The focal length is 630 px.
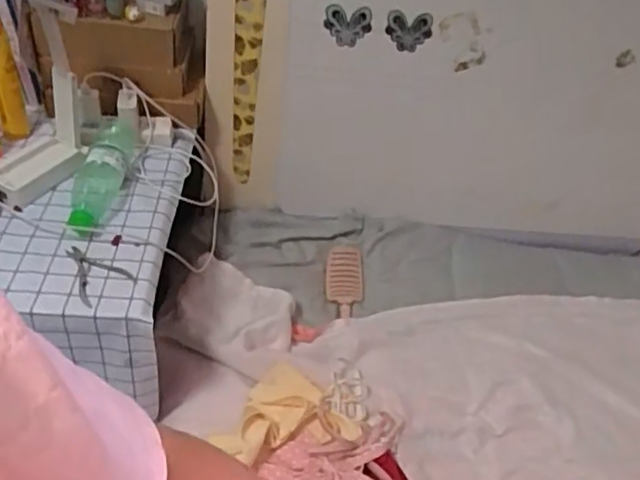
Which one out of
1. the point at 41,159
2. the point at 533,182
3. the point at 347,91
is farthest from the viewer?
the point at 533,182

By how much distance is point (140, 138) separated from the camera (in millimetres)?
1042

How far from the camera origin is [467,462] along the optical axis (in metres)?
0.979

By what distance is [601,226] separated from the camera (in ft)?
4.526

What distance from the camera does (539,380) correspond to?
108.2cm

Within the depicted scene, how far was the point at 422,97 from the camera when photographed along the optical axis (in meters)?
1.201

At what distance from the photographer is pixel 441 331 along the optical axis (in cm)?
114.1

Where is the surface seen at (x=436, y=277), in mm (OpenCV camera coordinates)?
(223, 73, 1216)

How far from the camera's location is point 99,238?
2.836 feet

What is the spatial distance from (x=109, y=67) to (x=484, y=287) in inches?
30.91

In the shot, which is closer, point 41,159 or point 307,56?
point 41,159

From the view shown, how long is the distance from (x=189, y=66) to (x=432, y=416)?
27.65 inches

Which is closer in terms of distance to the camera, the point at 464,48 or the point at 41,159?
the point at 41,159

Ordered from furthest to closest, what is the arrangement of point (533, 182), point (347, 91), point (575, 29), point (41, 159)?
point (533, 182) > point (347, 91) > point (575, 29) > point (41, 159)

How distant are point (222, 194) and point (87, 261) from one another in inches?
16.63

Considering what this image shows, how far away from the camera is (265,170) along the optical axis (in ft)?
4.730

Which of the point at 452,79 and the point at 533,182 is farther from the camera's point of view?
the point at 533,182

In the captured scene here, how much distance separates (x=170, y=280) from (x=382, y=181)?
548 millimetres

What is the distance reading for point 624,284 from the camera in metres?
1.219

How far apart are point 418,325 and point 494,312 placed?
14.3cm

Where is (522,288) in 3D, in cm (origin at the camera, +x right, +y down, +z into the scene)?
(38.0, 9.2, 119.2)

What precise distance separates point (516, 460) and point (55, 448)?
90.9 centimetres

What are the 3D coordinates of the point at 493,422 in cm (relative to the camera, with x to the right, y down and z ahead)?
(28.4, 29.8, 103.6)
